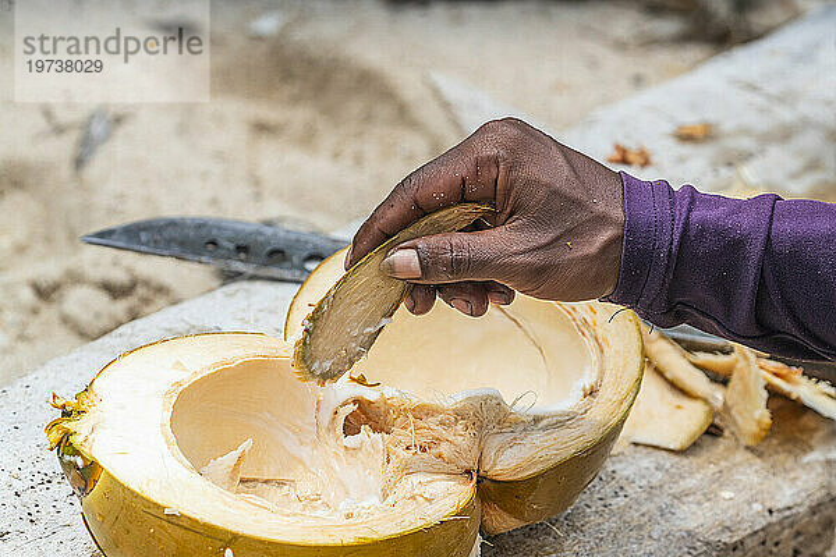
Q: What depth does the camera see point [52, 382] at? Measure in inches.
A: Approximately 37.1 inches.
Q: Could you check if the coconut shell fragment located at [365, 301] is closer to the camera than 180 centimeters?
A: Yep.
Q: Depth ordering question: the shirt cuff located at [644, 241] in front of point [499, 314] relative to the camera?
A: Yep.
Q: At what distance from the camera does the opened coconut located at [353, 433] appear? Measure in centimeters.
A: Approximately 83.0 centimeters.
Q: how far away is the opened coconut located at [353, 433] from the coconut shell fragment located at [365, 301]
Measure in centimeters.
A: Approximately 9.3 centimeters.
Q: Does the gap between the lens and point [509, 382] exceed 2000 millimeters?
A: Nope.
